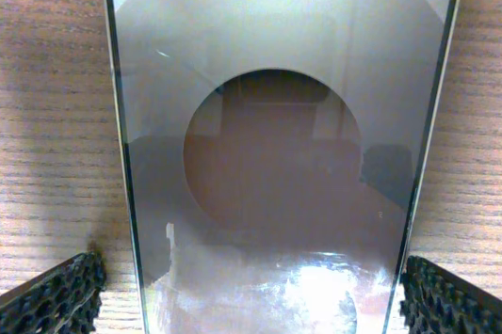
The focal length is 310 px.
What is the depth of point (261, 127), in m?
0.08
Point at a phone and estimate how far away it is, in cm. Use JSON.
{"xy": [277, 87], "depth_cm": 7.8}
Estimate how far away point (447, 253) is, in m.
0.10
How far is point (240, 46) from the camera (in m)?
0.07
